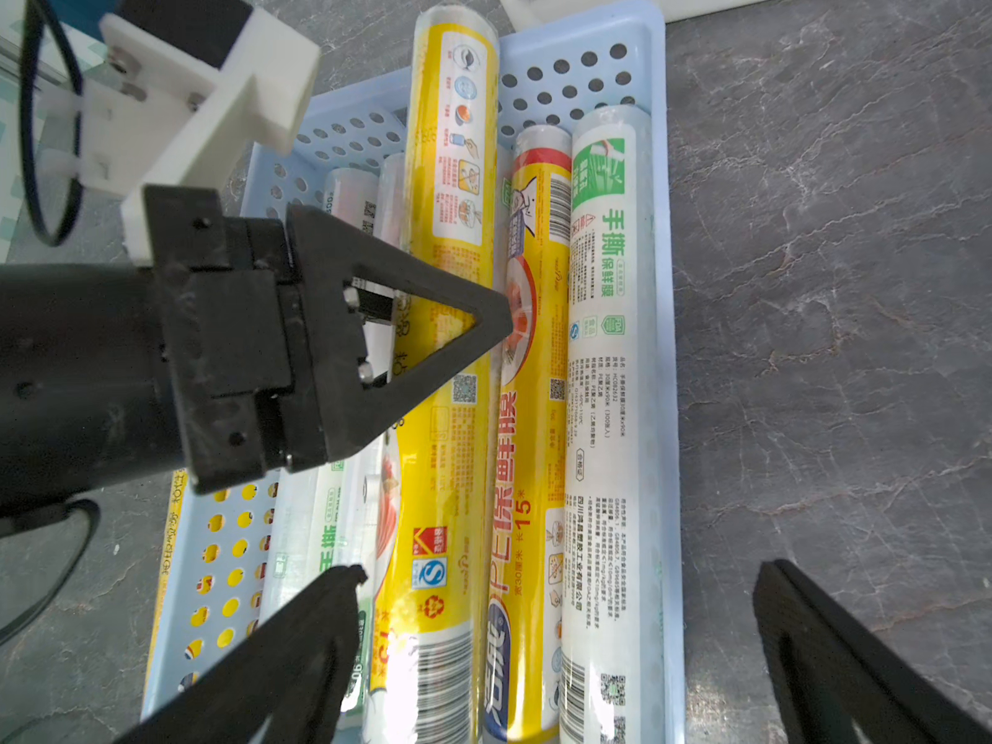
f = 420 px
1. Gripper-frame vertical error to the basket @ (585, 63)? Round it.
Move the gripper 12 cm up.
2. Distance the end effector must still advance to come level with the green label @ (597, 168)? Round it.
Approx. 18 cm.
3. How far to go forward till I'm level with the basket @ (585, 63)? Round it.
Roughly 20 cm ahead of the tips.
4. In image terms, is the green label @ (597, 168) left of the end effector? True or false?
False
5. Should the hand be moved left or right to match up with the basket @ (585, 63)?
Pretty sure it's right.
